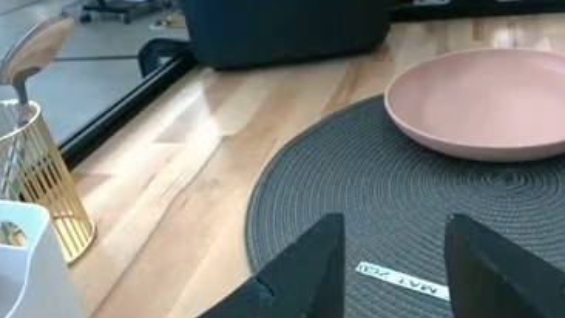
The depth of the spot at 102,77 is 128.7 inches.
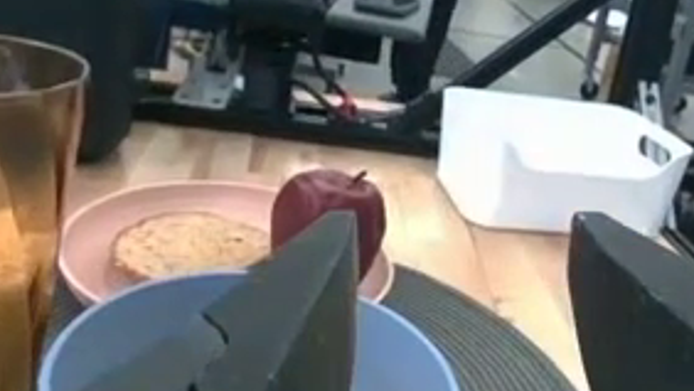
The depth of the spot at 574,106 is 29.4 inches.
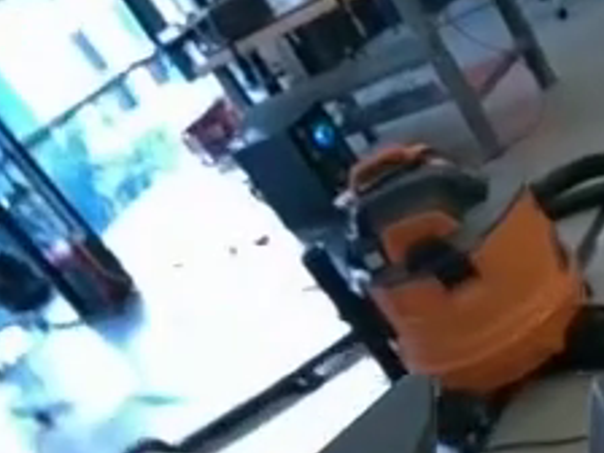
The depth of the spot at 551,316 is 76.6 inches.
